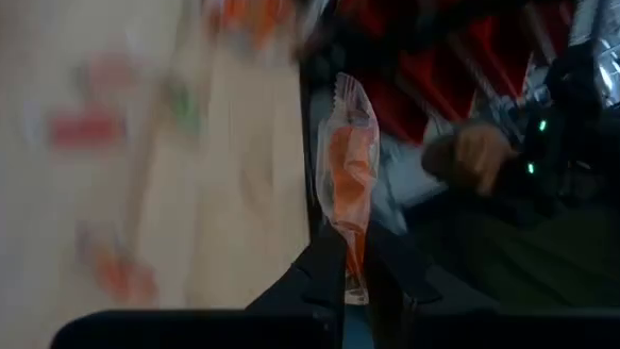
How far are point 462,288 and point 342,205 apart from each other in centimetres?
4.6

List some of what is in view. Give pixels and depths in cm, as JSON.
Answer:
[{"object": "orange sweet", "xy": [347, 173], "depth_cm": 10.7}]

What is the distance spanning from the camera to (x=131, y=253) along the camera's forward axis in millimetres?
255

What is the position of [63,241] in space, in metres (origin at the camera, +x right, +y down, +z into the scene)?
(-0.162, 0.044, 0.226)

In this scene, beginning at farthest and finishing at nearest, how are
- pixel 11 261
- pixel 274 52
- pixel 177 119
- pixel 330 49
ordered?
pixel 330 49, pixel 274 52, pixel 177 119, pixel 11 261

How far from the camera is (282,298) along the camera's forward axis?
6.1cm

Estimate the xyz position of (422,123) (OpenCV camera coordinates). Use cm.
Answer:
(77.9, -34.9, 236.7)

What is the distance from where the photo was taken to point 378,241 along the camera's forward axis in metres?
0.087

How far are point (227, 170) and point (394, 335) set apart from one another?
0.309m

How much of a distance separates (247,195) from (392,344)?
1.006 ft

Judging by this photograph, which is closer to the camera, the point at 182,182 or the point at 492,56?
the point at 182,182

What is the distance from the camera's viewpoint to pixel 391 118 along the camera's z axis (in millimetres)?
2274

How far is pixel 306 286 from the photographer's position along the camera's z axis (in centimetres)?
6.5

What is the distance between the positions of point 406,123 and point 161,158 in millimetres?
2193

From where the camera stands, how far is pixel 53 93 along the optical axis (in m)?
0.260

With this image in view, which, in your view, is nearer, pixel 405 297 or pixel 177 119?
pixel 405 297

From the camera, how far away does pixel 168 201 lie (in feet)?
0.967

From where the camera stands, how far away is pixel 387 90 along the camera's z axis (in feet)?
7.100
